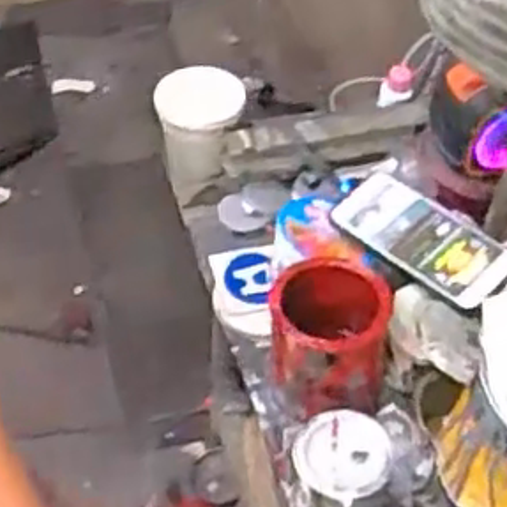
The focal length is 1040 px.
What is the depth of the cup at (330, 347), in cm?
91.3
